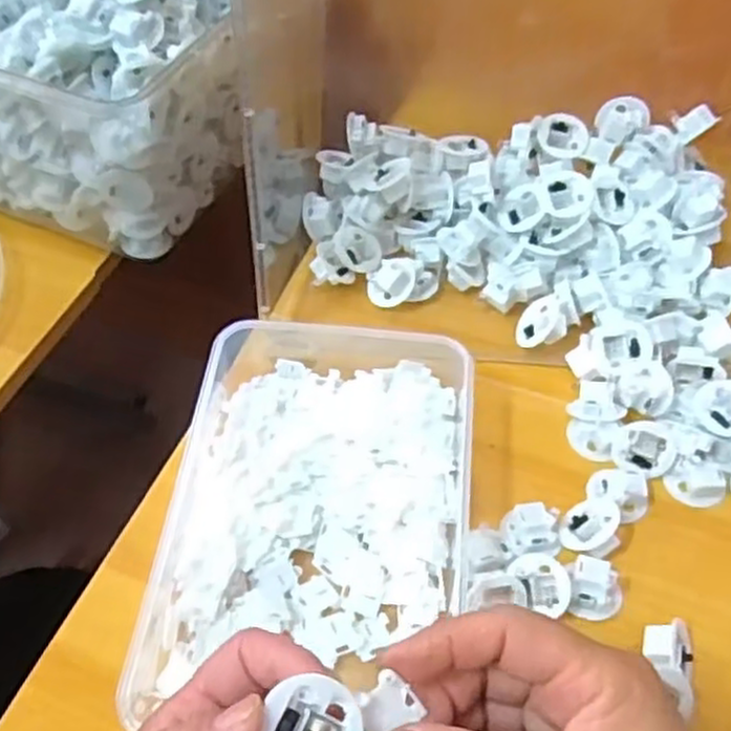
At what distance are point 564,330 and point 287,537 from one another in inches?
8.29

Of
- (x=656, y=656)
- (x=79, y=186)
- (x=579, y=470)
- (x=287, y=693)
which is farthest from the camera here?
(x=79, y=186)

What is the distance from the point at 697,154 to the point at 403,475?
0.975 ft

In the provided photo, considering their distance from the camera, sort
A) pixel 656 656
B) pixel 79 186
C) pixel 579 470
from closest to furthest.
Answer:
1. pixel 656 656
2. pixel 579 470
3. pixel 79 186

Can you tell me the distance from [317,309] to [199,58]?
6.50 inches

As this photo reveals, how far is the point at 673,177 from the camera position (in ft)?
1.703

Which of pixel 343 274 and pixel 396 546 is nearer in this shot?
pixel 396 546

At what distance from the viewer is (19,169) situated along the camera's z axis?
52.5 centimetres

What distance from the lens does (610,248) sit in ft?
1.662

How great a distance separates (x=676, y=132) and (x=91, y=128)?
1.174 feet

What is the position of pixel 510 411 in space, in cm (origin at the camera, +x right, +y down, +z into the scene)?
(8.5, 2.9, 47.3)

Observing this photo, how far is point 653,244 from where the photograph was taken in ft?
1.661

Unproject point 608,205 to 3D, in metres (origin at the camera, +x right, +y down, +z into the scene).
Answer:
(0.151, -0.098, 0.519)

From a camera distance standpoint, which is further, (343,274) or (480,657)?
(343,274)

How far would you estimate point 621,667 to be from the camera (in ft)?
0.782

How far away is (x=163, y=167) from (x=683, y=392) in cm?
34.1

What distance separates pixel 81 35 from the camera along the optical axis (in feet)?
1.544

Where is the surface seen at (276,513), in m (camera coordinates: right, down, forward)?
(-0.047, 0.077, 0.400)

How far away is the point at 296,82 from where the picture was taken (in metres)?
0.602

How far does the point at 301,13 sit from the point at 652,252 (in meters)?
0.304

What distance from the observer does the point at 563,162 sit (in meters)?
0.533

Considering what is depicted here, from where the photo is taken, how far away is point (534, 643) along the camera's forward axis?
0.243m

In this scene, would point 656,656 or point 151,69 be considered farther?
point 151,69
